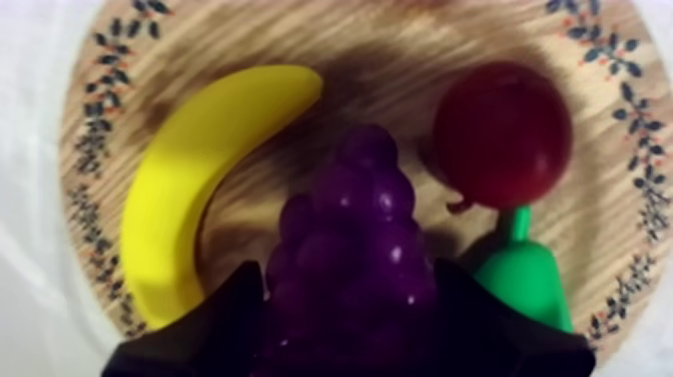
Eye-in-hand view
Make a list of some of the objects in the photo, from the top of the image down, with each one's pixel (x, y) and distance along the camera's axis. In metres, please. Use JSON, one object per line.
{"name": "round wooden plate", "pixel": [389, 63], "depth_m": 0.146}
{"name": "red toy fruit", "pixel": [502, 135], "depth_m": 0.107}
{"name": "yellow toy banana", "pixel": [199, 143], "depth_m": 0.131}

